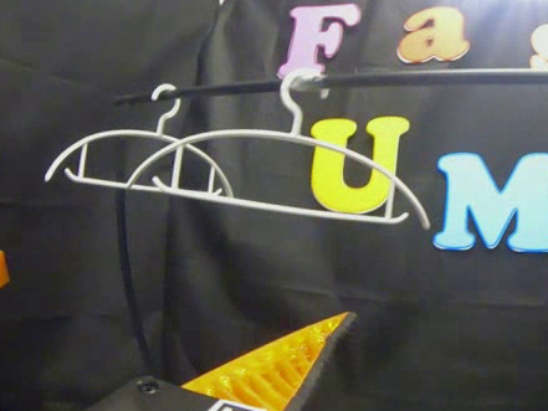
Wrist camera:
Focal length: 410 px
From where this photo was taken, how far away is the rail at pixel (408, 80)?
approximately 14.2 inches
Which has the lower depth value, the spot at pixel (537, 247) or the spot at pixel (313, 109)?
the spot at pixel (537, 247)
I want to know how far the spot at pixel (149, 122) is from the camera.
approximately 53.6 inches
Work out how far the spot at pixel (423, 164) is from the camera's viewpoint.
approximately 41.4 inches
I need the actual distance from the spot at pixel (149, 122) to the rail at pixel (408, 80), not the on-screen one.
approximately 46.2 inches
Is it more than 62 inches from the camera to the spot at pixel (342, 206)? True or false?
false
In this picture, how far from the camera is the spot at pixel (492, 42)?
approximately 38.2 inches
